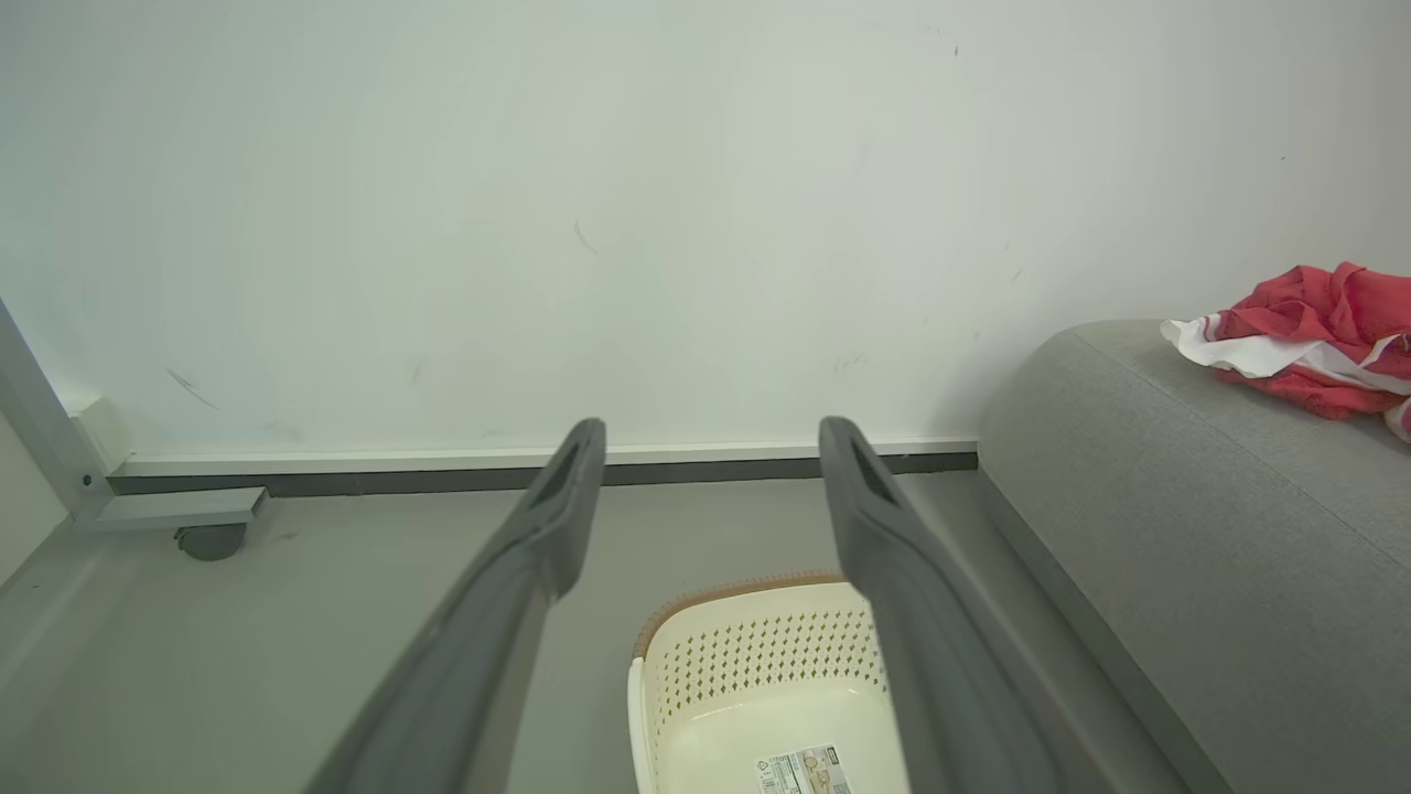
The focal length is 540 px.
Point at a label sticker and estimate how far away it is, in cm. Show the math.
Position in the image: (816, 759)
Edge pixels: (755, 769), (842, 769)
Span in pixels = 842 - 755 = 87 px
Real span ≈ 8.1 cm
Distance from the camera = focal length · real span / span in pixels = 540 · 8.1 / 87 = 50.3 cm
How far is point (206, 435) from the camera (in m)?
0.613
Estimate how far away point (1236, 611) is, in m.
0.417
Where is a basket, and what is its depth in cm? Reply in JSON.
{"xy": [762, 718], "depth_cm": 52.7}
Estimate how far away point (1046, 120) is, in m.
0.604
